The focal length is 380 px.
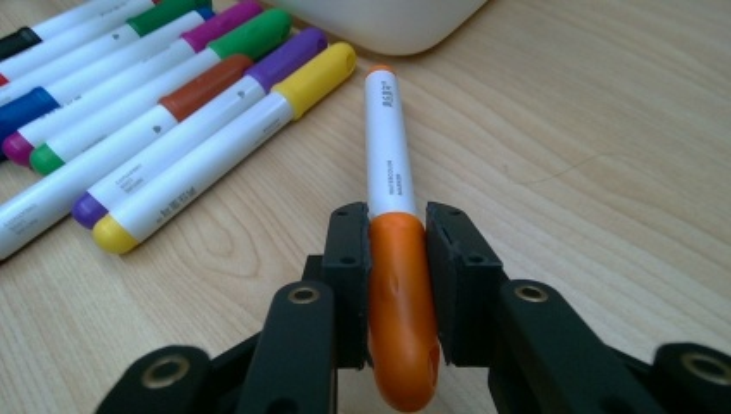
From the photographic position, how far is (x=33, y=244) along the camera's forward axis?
143mm

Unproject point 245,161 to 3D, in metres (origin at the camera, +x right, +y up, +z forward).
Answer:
(-0.052, 0.020, 0.163)

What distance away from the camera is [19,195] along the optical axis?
13.8 centimetres

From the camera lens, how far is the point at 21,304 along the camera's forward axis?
13.1cm

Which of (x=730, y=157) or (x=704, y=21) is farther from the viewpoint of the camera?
(x=704, y=21)

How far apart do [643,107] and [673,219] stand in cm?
6.2

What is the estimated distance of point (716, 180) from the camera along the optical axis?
154mm

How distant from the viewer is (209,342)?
0.404 ft

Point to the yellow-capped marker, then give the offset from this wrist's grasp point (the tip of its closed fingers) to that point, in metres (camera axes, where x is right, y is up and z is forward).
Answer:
(214,144), offset (-0.070, 0.032, 0.039)

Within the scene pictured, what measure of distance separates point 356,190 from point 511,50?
12.1 cm

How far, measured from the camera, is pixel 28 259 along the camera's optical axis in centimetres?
13.9

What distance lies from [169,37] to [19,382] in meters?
0.161

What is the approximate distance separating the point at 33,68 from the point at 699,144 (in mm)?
309

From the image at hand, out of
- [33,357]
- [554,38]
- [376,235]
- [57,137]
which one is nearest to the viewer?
[376,235]

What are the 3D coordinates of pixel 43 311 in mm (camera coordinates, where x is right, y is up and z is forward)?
(-111, -36, 129)

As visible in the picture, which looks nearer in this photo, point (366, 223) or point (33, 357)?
point (366, 223)

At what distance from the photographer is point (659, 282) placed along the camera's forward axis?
0.433 feet

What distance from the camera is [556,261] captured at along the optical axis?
0.137 m
